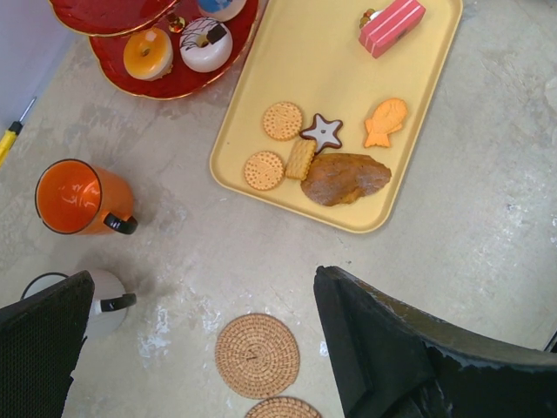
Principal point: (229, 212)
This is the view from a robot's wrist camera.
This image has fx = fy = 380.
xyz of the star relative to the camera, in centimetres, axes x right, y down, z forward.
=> 11.1, -9.7, 44.4
